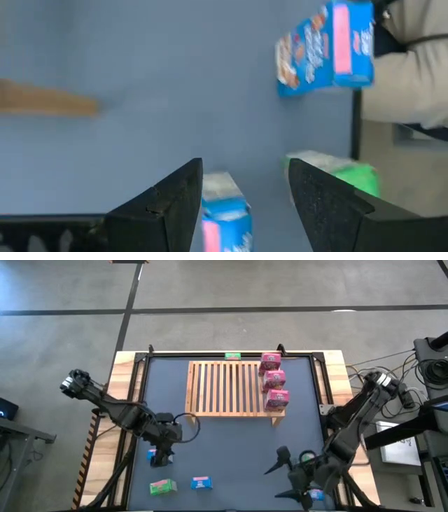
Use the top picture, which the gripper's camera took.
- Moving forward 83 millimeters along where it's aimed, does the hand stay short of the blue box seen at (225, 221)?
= No.
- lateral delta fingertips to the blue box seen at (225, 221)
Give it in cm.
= left by 1.0
